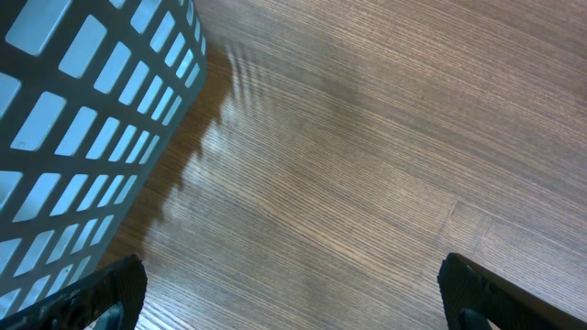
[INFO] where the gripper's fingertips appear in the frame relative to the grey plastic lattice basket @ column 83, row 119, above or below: Below.
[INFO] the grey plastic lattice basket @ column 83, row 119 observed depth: 14.5 centimetres.
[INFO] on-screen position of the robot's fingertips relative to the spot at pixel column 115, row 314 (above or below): Above.
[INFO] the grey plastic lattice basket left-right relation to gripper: Left.
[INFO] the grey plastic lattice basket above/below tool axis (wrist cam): Up 2.9 centimetres.
